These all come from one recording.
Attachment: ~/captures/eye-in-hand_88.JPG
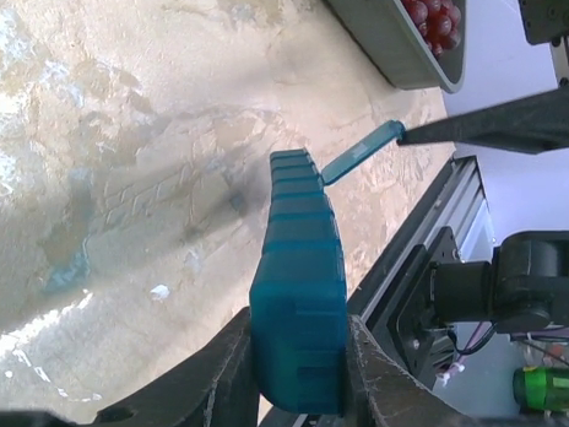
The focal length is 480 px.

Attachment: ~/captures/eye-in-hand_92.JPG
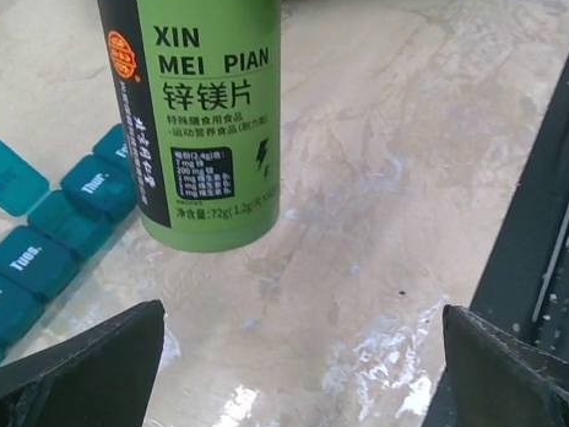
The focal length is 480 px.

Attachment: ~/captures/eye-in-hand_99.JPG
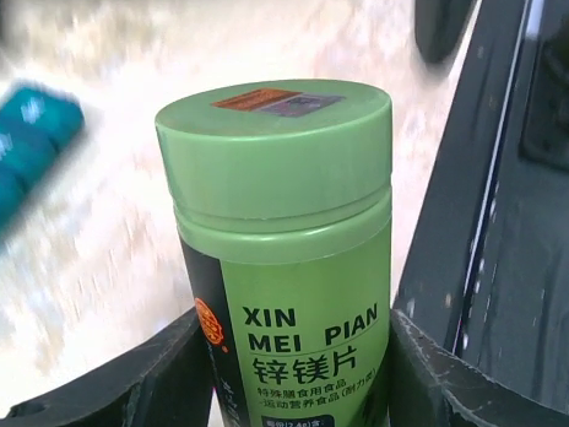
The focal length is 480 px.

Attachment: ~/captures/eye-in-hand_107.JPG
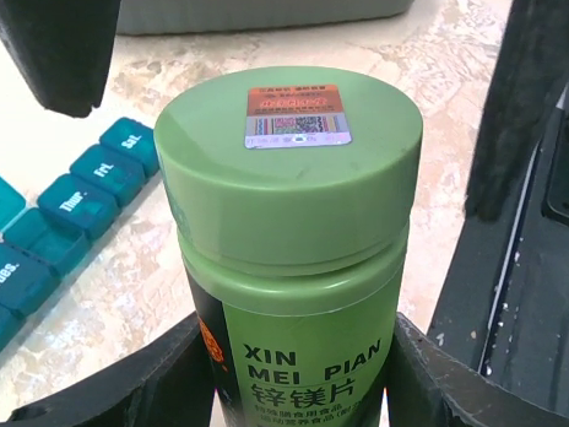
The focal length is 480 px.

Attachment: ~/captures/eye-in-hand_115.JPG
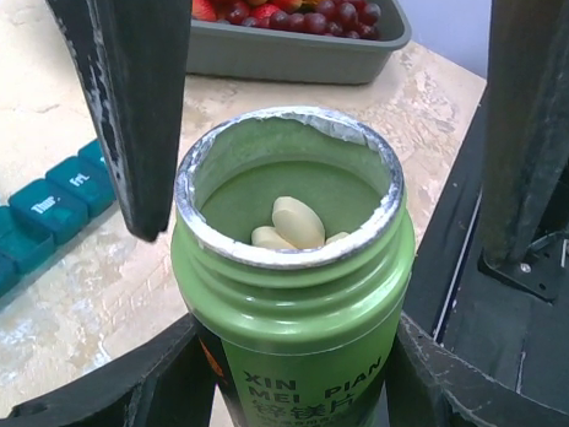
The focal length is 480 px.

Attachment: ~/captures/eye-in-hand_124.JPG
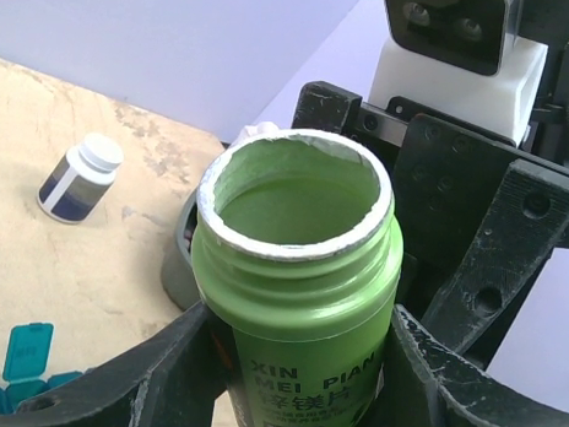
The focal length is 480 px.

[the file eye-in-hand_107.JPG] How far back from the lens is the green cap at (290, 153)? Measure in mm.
It's about 80 mm away.
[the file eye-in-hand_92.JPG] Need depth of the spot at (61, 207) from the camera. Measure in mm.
I'd say 293 mm.
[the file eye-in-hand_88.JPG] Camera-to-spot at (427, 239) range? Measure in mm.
I'd estimate 530 mm.
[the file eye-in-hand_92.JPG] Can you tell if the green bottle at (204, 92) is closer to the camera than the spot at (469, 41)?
yes
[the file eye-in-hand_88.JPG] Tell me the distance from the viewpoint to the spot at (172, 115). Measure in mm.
It's about 266 mm away.
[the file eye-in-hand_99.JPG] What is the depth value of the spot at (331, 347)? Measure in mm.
Roughly 103 mm from the viewpoint.
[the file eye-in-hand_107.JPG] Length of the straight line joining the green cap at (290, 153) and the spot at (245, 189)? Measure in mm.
Roughly 11 mm.
